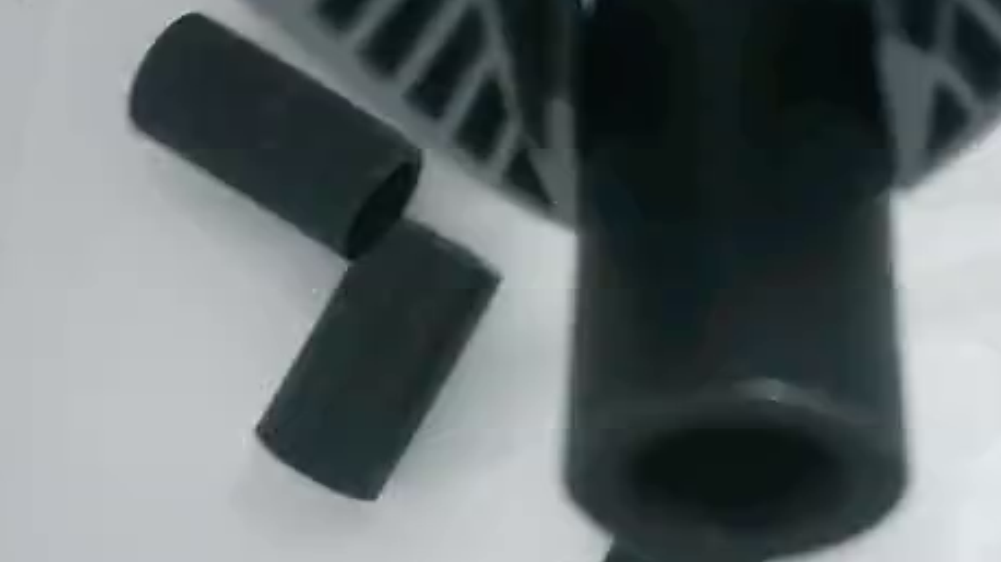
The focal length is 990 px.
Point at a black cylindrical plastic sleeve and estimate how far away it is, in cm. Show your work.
Location: (361, 385)
Endpoints: (310, 475), (446, 241)
Apparent size = √((446 − 310)² + (475 − 241)²) = 271 px
True size ≈ 6.1 cm
Depth = focal length × true size / apparent size = 990 × 6.1 / 271 = 22.3 cm
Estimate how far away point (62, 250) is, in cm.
26.9
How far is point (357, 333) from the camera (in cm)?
22.3
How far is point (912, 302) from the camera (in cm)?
25.2
